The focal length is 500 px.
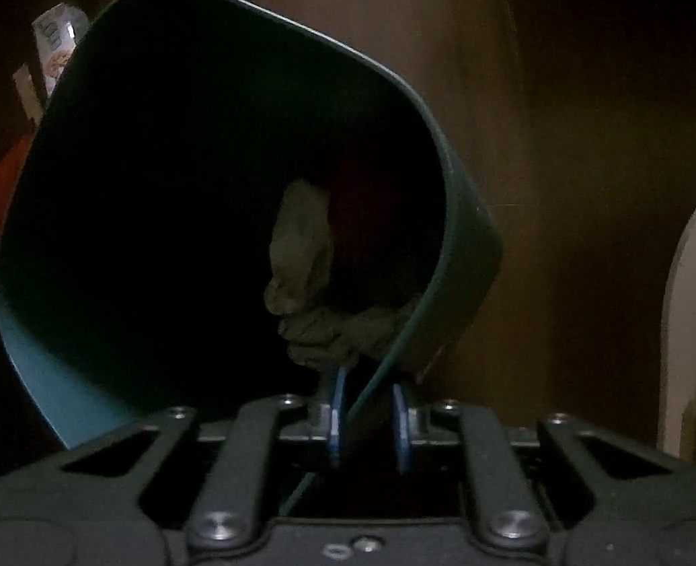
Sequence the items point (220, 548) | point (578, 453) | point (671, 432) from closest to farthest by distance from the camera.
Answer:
point (220, 548) → point (578, 453) → point (671, 432)

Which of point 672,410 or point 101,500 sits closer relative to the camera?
point 101,500

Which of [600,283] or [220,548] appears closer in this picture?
[220,548]

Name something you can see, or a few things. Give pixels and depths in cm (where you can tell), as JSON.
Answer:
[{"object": "cookie box", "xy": [58, 42], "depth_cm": 46.7}, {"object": "teal trash bin", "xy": [42, 344]}]

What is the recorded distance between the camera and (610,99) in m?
0.44

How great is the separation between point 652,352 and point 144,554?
20.00 inches

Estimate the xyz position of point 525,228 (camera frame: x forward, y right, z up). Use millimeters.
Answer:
(456, 168, 51)

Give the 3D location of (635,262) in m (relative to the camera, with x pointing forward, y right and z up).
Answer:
(0.440, 0.284, 0.018)

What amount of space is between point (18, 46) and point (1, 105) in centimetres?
9.2

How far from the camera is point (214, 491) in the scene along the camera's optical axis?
66 millimetres

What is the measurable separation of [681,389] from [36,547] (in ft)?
1.73

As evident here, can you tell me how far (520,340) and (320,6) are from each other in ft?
1.32

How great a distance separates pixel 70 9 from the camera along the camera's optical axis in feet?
1.55

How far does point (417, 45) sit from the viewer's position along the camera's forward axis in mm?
470

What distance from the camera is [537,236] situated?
1.489ft

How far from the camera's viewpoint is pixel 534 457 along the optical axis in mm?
89

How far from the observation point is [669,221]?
43.6 cm

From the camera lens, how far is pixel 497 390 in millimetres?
457
